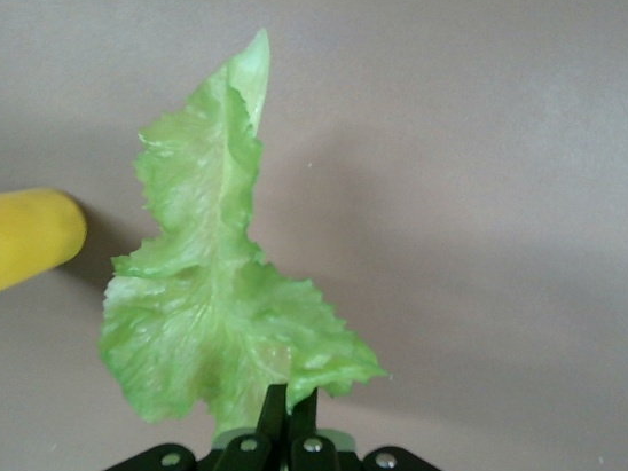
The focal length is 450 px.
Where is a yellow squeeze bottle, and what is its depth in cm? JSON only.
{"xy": [12, 235], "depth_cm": 20.9}
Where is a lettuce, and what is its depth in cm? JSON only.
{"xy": [204, 321], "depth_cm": 16.8}
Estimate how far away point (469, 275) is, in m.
0.27
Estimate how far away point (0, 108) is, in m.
0.26
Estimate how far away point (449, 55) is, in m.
0.24
